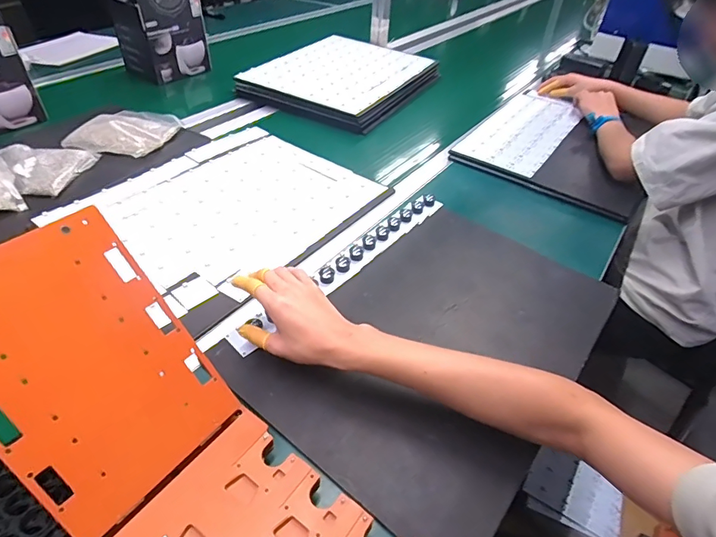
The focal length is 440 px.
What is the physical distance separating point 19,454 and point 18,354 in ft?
0.24

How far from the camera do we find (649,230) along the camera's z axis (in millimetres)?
949

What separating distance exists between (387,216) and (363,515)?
0.47m

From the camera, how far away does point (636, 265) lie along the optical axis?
92.5 centimetres

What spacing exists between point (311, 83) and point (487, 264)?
2.301ft

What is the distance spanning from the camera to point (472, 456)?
0.45 metres

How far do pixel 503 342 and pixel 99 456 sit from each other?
462 mm

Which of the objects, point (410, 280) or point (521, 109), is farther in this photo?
point (521, 109)

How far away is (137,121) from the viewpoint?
0.90 meters

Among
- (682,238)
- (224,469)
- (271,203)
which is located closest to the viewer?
(224,469)

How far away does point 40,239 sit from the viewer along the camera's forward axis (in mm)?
365

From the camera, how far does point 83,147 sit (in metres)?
0.84

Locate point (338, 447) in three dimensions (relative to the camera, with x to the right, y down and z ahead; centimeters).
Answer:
(-2.0, 18.6, 45.9)

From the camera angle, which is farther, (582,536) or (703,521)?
(582,536)

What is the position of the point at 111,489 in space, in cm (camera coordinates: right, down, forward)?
(-20.1, 18.0, 36.3)

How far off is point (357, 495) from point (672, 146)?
0.79 meters

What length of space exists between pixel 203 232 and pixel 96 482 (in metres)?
0.41

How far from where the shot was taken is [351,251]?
2.207 ft

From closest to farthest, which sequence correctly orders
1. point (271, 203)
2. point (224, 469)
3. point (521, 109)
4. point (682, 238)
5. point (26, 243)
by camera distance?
1. point (26, 243)
2. point (224, 469)
3. point (271, 203)
4. point (682, 238)
5. point (521, 109)

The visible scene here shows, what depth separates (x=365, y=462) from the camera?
44.7 centimetres

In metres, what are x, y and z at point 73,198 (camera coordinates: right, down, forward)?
(-0.467, -0.115, 0.730)

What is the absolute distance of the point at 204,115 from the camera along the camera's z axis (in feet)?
3.63

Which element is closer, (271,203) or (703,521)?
(703,521)
